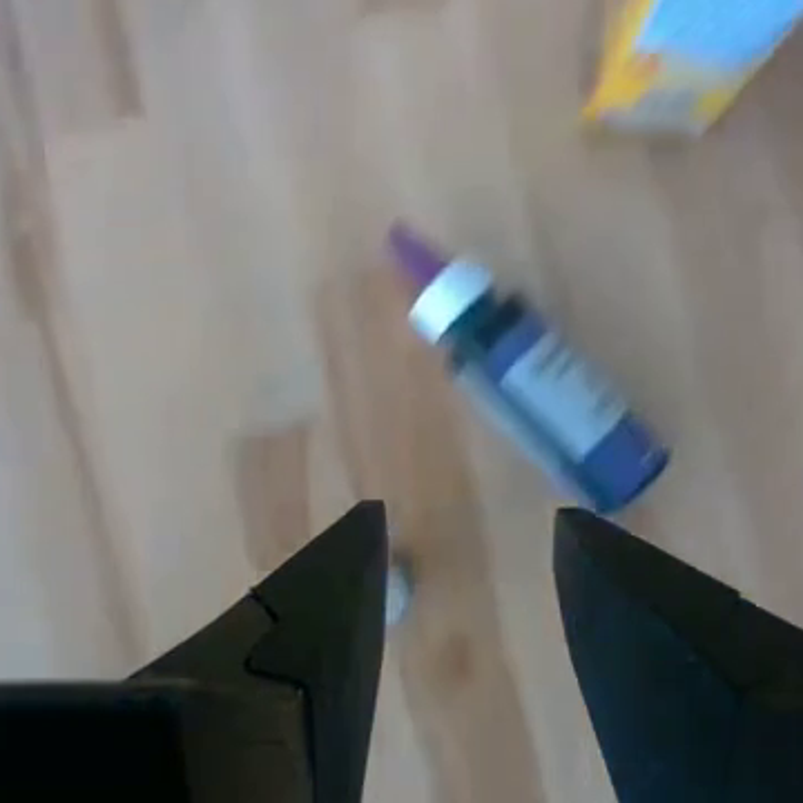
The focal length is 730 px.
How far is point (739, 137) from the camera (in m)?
0.260
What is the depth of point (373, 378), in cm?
27.1
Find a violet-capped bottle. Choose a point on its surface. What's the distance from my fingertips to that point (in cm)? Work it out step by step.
Where the fingertips would meet: pixel (472, 536), depth ≈ 11.0 cm
Violet-capped bottle: pixel (540, 395), depth ≈ 23.1 cm
Ahead = object depth - fingertip depth = 23.1 - 11.0 = 12.1 cm
Right of the fingertips ≈ 3.3 cm
Down from the fingertips ≈ -2.4 cm
Distance = sqrt(ahead^2 + right^2 + down^2) = sqrt(12.1^2 + 3.3^2 + (-2.4)^2) = 12.8 cm
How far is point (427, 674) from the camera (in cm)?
26.9
